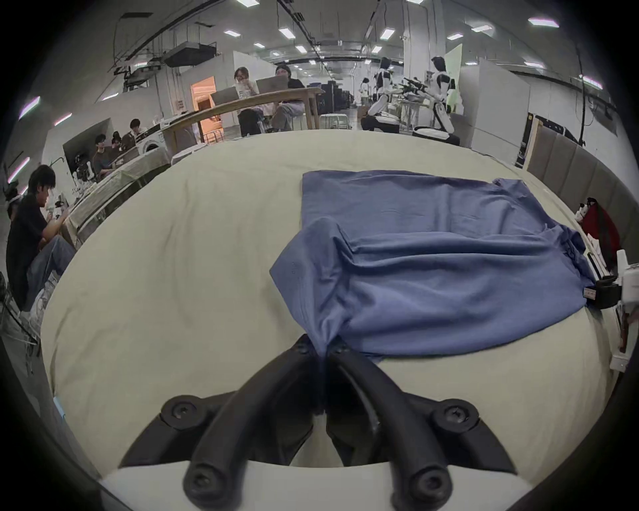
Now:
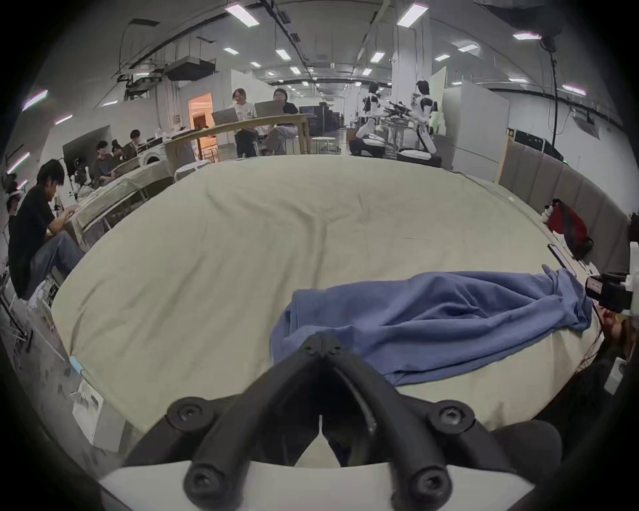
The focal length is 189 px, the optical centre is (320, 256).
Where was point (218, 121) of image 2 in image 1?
[218, 101]
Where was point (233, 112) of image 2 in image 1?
[234, 91]
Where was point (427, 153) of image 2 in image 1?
[445, 133]
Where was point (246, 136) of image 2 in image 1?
[249, 116]
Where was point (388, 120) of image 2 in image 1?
[402, 97]
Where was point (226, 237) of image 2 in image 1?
[189, 250]
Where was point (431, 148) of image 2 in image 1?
[448, 127]
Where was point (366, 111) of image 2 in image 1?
[378, 87]
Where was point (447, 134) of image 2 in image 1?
[465, 114]
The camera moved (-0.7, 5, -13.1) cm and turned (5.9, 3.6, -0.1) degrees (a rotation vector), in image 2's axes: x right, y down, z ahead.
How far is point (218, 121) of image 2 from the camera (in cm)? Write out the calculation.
Match in image 1: (218, 101)
Lens distortion: too large to triangulate
Estimated depth ≈ 161.2 cm
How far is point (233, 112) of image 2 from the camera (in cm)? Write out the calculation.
Match in image 1: (234, 91)
Lens distortion: too large to triangulate
Estimated depth ≈ 158.2 cm
